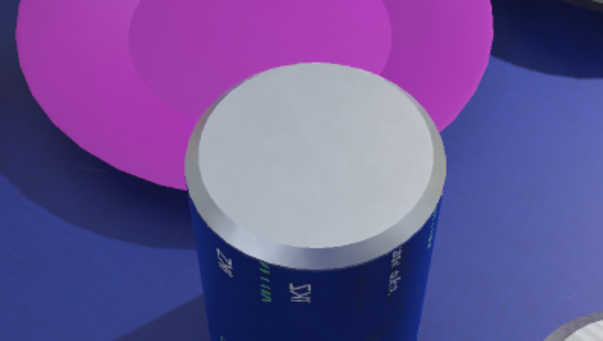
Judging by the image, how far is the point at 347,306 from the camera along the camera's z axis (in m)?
0.282

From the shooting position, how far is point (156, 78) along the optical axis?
442 millimetres

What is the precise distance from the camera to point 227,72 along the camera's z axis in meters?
0.444

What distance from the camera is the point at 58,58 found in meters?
0.434

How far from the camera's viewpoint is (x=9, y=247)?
0.395m

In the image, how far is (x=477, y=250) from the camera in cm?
39.2

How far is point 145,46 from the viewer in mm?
453

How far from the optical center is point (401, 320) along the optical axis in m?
0.308
